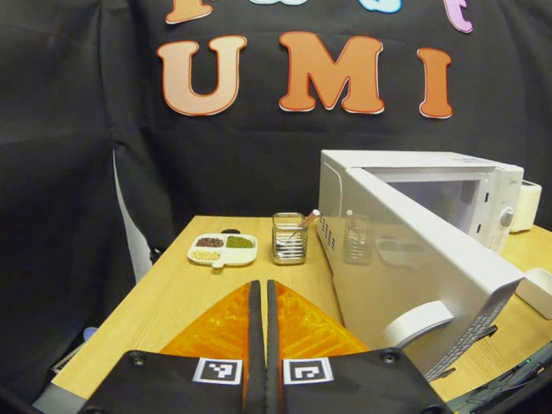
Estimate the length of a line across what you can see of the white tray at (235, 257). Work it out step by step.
True size ≈ 16.5 cm
Opposite edges: (188, 251), (257, 251)
Apparent size = 257 − 188 = 69 px
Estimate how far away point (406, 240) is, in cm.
19.9
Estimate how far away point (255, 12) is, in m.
0.812
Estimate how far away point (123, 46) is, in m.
0.885
